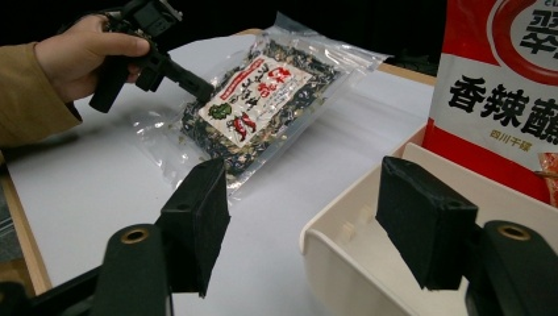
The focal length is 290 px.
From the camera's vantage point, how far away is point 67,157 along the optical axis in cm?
35.5

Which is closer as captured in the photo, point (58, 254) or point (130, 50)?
point (58, 254)

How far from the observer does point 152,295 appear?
0.05 m

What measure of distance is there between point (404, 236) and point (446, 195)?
18 mm

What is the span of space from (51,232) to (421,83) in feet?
1.66

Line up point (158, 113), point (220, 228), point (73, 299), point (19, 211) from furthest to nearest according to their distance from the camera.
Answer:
point (158, 113), point (19, 211), point (220, 228), point (73, 299)

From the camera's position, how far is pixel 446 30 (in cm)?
23.1

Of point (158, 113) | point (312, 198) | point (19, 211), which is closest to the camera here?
point (312, 198)

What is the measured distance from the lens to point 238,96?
1.160ft

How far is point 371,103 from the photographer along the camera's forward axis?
0.41m

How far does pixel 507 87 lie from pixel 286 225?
0.660 ft

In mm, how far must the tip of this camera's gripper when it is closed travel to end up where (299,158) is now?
215

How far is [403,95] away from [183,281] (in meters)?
0.42

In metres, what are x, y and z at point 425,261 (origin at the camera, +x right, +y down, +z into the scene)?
(0.039, 0.027, 0.075)

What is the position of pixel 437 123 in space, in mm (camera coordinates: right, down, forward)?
(142, -31, 255)

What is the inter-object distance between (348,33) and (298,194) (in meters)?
1.58

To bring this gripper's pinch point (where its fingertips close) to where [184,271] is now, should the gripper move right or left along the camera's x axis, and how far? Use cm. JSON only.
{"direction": "left", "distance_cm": 3.2}

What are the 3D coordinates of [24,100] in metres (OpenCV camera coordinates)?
(-0.279, -0.063, 0.312)

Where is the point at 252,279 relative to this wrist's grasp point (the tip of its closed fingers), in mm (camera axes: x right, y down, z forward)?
(-30, 88, 110)

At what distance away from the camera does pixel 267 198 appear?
28.5 cm

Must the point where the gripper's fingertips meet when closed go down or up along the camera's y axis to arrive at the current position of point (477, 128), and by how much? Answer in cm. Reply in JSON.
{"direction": "up", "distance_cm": 3.0}

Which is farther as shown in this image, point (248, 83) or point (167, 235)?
point (248, 83)

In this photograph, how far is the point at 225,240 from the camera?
0.25m

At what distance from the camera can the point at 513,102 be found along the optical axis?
20.4cm

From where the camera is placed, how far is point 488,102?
0.715 feet

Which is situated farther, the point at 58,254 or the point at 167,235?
the point at 58,254

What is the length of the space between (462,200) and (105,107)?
405 mm
